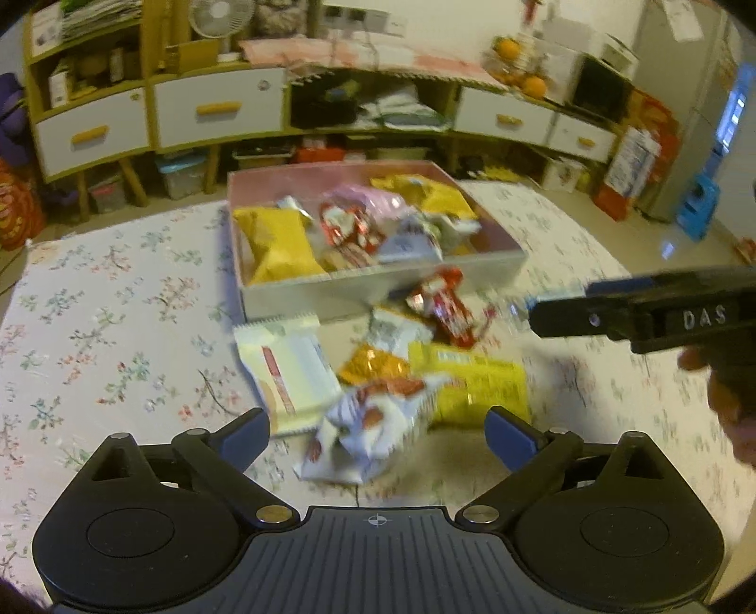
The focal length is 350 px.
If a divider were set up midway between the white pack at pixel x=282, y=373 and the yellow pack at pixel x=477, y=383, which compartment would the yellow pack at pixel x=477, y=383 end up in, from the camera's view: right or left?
right

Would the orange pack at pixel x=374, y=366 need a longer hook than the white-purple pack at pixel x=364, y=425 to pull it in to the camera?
yes

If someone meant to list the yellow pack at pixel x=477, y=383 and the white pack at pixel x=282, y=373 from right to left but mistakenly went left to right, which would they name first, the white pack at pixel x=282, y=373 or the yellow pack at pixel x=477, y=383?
the white pack

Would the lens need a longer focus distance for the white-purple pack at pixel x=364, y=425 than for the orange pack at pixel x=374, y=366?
no

